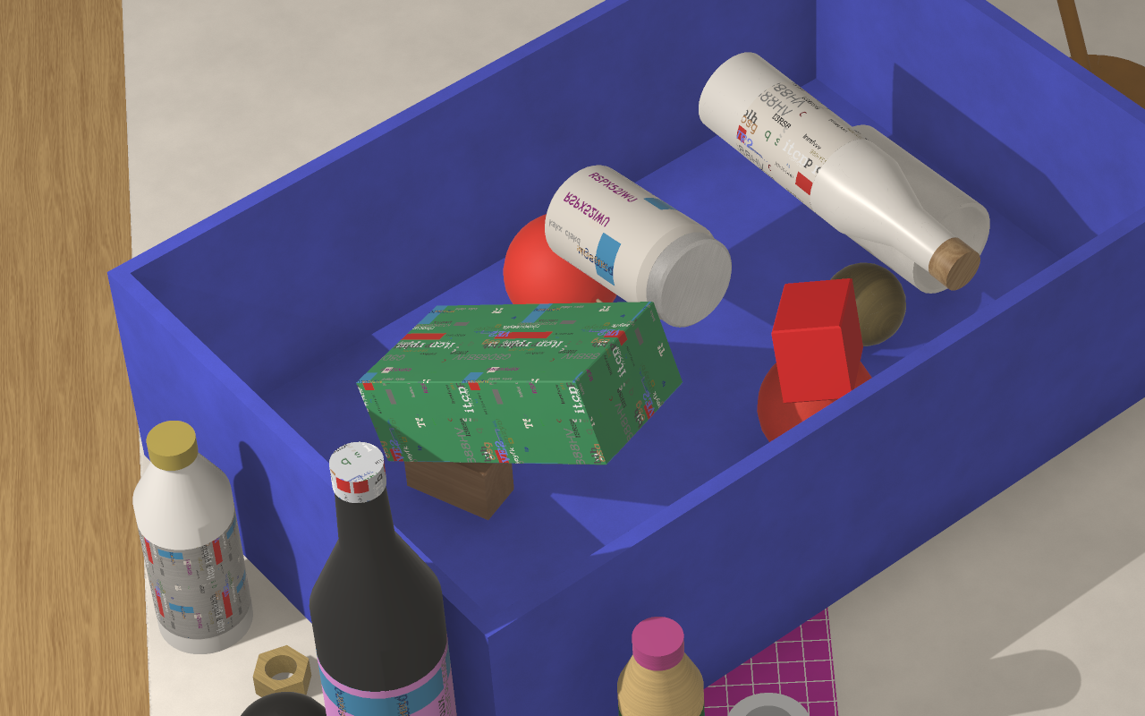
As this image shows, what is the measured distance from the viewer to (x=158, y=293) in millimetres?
2187

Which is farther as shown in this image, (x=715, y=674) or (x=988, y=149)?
(x=988, y=149)

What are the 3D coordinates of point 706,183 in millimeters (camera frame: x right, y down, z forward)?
(96, -126, 2441)

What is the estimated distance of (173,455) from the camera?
2052mm

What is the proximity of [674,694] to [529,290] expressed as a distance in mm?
414

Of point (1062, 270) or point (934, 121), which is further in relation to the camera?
point (934, 121)

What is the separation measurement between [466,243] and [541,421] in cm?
28.9

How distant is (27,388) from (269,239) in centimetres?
123.0

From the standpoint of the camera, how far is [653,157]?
2443 mm

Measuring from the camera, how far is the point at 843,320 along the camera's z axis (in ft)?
6.987

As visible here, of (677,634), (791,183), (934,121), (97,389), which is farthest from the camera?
(97,389)

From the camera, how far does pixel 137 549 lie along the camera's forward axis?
3241 millimetres

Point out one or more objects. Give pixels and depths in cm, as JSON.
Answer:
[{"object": "bottle", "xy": [828, 165], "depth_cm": 223.5}, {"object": "box", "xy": [521, 383], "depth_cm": 209.4}]

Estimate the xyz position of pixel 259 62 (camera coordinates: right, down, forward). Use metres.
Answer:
(-0.236, -0.224, 2.568)

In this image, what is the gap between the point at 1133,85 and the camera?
8.111ft

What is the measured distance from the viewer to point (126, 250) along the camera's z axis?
139.32 inches

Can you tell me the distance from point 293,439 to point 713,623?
0.280 m

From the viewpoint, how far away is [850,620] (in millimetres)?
2152
